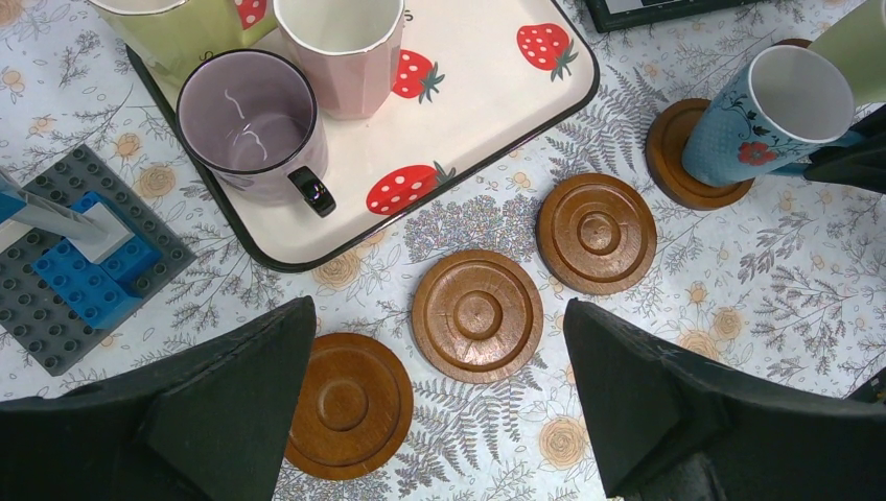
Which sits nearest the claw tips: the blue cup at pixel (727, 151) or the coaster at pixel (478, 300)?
coaster

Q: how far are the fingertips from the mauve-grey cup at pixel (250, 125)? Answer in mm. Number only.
301

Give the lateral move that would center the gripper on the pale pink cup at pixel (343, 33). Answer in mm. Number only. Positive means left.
78

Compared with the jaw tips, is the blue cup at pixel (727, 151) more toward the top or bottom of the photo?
top

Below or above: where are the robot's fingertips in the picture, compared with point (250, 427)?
above

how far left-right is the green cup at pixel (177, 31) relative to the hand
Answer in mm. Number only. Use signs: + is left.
172

